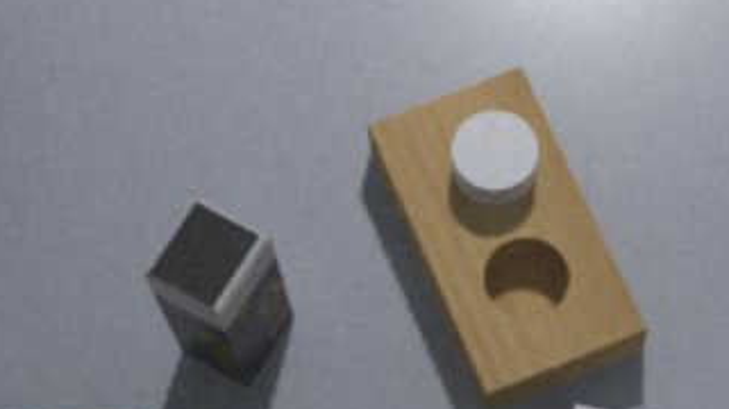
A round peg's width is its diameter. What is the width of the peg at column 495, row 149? ~2.0 cm
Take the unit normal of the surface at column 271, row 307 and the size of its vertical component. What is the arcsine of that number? ~0°
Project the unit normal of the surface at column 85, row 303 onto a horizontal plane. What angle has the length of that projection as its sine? ~0°
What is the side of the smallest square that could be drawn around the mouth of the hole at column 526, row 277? ~2.0 cm
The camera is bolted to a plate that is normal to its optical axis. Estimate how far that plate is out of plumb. ~67°
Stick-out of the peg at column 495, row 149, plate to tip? ~0.9 cm
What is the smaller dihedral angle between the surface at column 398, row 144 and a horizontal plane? ~0°
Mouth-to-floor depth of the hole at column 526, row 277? ~1.0 cm
